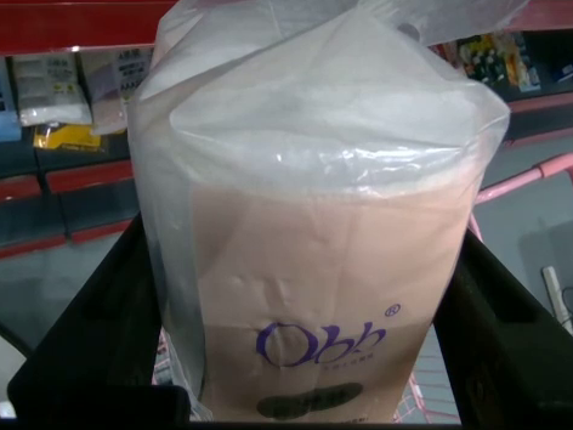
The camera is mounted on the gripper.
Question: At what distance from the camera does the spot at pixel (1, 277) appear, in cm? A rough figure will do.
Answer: 92 cm.

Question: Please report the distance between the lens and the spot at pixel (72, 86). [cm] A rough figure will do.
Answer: 60 cm.

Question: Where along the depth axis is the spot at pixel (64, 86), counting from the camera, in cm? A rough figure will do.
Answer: 59 cm.

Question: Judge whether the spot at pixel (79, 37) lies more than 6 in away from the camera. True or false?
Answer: True.

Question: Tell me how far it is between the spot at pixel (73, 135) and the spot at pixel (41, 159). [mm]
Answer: 62 mm.

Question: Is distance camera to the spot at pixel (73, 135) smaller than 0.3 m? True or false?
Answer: False.

